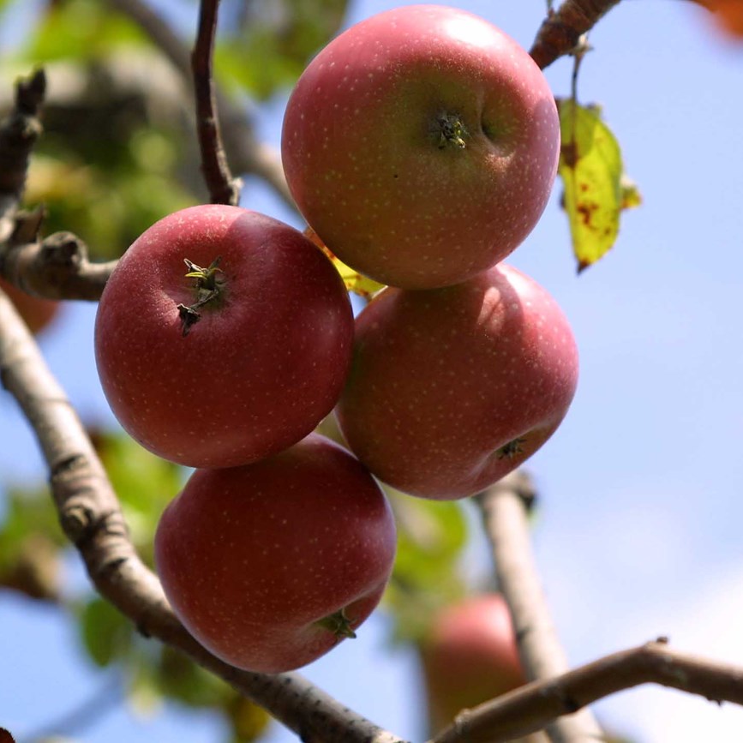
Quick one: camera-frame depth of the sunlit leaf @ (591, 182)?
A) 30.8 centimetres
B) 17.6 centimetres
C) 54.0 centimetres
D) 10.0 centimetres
C
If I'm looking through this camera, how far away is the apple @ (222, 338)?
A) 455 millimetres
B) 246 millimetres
A
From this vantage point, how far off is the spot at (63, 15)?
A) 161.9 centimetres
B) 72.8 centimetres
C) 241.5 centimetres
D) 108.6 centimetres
D
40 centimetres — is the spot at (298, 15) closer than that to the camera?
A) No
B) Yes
A
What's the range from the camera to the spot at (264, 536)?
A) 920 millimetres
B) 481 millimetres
B
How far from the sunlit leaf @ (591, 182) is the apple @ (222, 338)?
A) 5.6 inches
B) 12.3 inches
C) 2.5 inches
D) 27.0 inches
A
